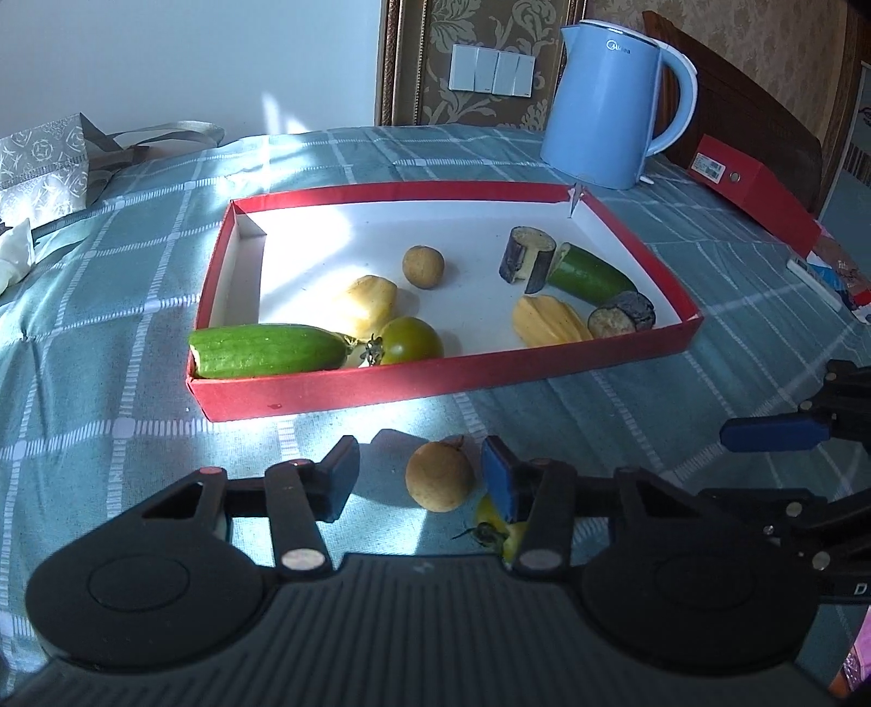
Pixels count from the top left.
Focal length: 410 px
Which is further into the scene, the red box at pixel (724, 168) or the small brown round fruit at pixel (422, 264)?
The red box, by depth.
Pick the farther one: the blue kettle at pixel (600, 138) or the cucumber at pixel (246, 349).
The blue kettle is more distant.
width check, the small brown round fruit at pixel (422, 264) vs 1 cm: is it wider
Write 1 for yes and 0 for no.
1
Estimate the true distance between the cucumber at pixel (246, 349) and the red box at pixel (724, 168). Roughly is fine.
approx 79 cm
